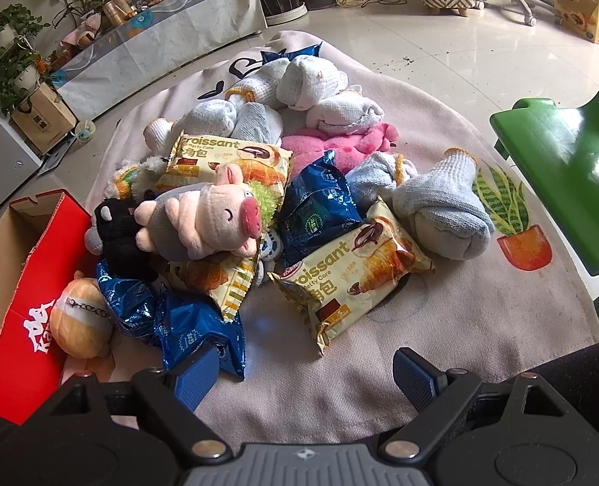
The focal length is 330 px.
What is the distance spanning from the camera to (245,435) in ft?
0.781

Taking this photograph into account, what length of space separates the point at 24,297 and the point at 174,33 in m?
1.615

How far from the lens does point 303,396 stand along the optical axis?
23.8cm

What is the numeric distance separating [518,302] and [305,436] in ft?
0.679

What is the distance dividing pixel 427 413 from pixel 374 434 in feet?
0.642

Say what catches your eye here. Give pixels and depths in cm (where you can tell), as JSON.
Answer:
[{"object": "empty red shoebox", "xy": [33, 304], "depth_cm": 28.3}, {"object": "grey-pink pig plush", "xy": [201, 221], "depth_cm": 23.4}, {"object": "pink plush", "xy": [337, 146]}, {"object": "orange plush", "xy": [81, 322], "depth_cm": 29.0}, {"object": "green chair", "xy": [580, 155]}]

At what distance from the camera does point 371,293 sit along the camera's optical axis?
0.803 ft

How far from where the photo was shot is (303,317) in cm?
27.5

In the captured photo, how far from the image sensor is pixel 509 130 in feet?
1.097

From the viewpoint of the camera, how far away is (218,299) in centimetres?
25.7

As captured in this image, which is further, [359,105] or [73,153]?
[73,153]

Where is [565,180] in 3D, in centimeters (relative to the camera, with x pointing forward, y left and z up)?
(27.9, -30.0, 8.1)

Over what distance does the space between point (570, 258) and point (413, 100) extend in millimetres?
287

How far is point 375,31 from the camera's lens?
3.909 feet

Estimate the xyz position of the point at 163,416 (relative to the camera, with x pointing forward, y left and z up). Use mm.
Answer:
(61, 30, -38)

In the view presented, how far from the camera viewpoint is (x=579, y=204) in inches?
10.18

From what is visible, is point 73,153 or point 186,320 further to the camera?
point 73,153

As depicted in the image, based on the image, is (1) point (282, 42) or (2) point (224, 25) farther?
(2) point (224, 25)
